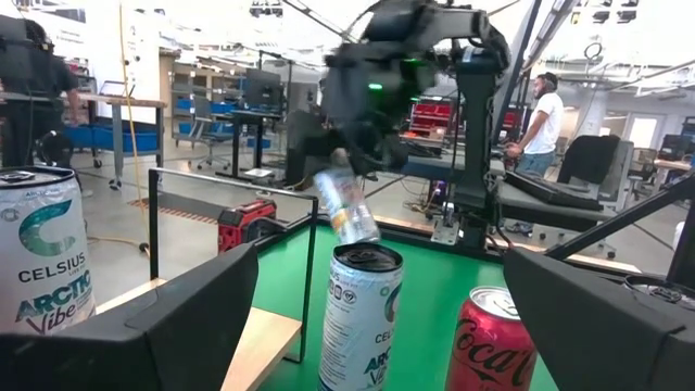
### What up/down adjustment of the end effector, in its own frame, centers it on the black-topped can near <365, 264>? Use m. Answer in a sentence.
For the arm to point straight at the black-topped can near <365, 264>, its up/down shift in the tool frame is 0.076 meters down.

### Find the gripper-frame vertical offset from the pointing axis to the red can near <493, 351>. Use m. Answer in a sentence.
The up/down move of the end effector in its own frame that lines it up with the red can near <493, 351> is 0.142 meters down.

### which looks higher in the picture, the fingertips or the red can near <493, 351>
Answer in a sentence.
In the picture, the fingertips appear higher than the red can near <493, 351>.

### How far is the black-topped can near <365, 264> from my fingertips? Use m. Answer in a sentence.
Right now, the black-topped can near <365, 264> is 0.149 meters from the gripper tips.

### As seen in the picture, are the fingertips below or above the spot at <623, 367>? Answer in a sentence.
In the picture, the fingertips are above the spot at <623, 367>.

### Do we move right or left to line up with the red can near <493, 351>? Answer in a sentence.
From the hand's current position, the red can near <493, 351> is to the right.

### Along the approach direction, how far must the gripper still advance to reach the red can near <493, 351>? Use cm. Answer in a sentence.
In the gripper's forward direction, the gap from the tips to the red can near <493, 351> measures 11.2 centimeters.

